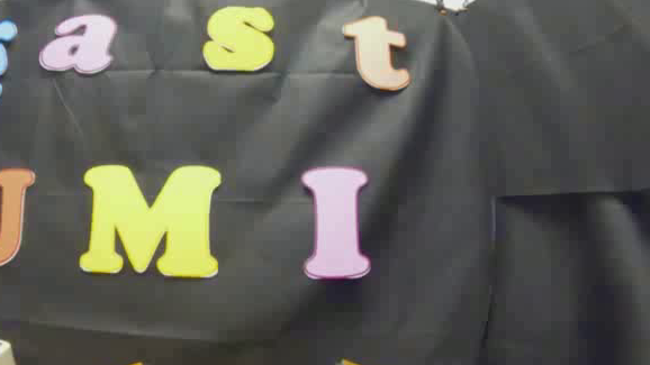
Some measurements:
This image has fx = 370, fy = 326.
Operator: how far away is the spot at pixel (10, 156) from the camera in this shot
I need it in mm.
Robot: about 694 millimetres
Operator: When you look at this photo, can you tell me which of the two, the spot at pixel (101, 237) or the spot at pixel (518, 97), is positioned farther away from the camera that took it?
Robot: the spot at pixel (518, 97)
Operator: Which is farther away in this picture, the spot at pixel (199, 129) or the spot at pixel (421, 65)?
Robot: the spot at pixel (421, 65)
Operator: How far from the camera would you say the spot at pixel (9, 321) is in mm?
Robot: about 602 millimetres
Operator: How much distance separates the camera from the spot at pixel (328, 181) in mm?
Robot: about 917 millimetres
